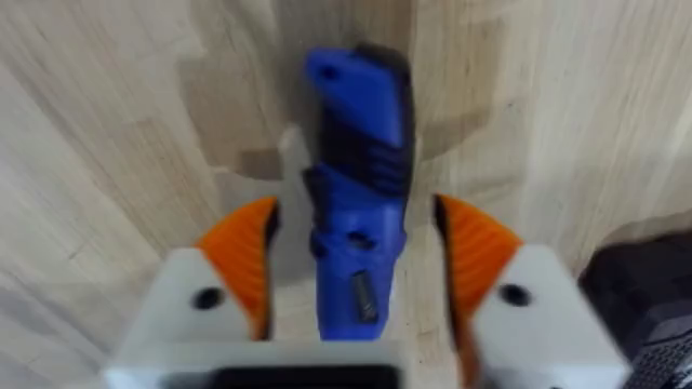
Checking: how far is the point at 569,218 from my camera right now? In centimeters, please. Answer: 29.0 centimetres
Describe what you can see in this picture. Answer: A blue and black object lies on a pale wooden surface, between the two white and orange fingers of a gripper. Part of a black object shows at the right edge. The picture is rather blurry, and soft shadows fall across the wood.
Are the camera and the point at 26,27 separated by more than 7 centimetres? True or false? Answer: True
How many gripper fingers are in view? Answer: Two gripper fingers are in view.
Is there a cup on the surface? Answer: No, there is no cup in view.
